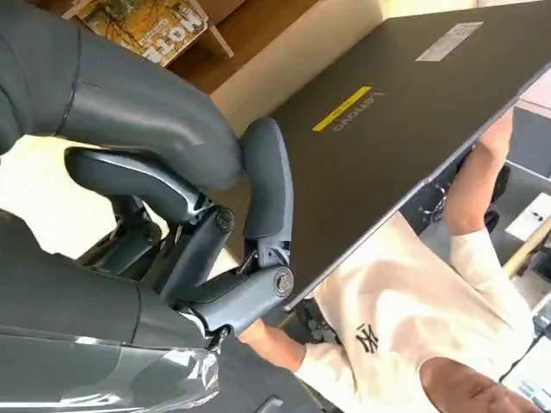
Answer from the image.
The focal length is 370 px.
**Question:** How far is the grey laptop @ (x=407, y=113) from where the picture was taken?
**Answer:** 31.4 centimeters

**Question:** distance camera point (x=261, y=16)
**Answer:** 26.4 centimeters

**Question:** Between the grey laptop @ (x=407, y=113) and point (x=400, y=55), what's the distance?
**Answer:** 11.6 centimeters

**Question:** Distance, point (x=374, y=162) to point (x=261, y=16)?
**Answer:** 13.5 centimeters

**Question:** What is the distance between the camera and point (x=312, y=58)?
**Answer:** 45.3 centimeters

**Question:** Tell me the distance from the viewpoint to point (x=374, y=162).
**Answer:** 29.0 centimeters

